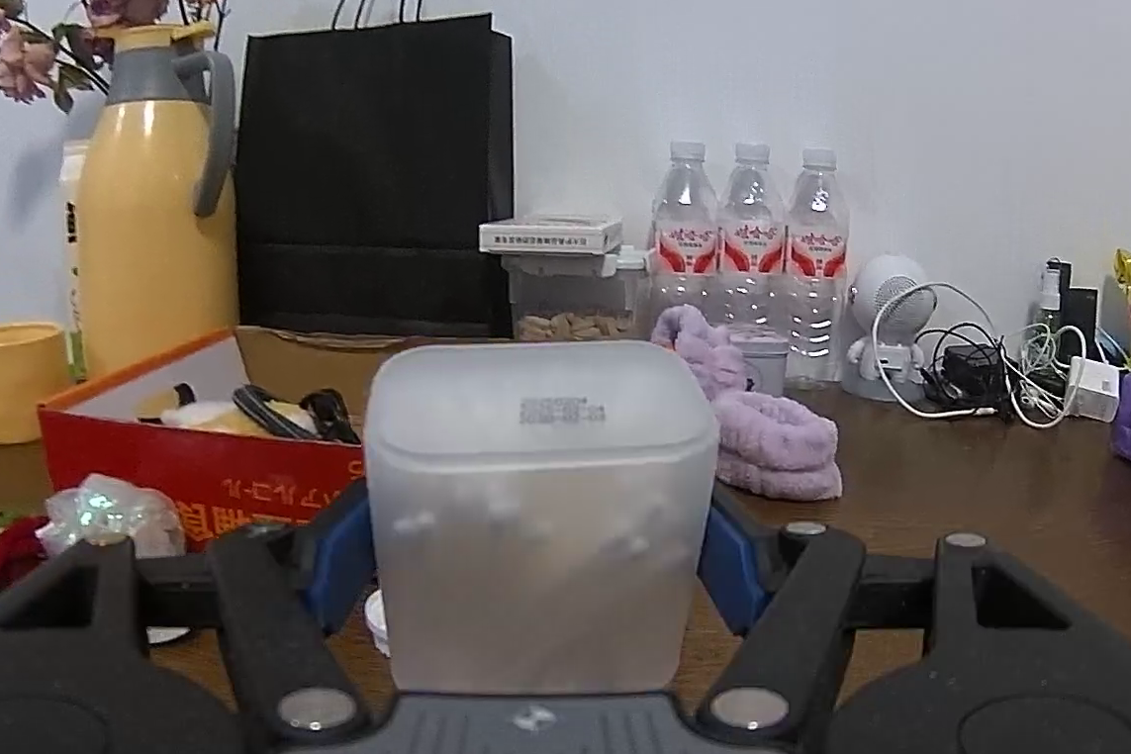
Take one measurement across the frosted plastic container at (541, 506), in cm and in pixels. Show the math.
True span ~ 5.4 cm
Edge pixels: (373, 522), (707, 515)
Span in pixels = sqrt((707 - 373)**2 + (522 - 515)**2) = 334 px
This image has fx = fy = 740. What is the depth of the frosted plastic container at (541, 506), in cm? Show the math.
Distance = focal length * true span / span in pixels = 740 * 5.4 / 334 = 12.0 cm
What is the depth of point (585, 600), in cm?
11.7
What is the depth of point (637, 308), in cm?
60.5
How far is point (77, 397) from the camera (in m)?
0.342
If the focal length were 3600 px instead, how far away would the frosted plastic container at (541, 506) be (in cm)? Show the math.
Distance = focal length * true span / span in pixels = 3600 * 5.4 / 334 = 58.2 cm
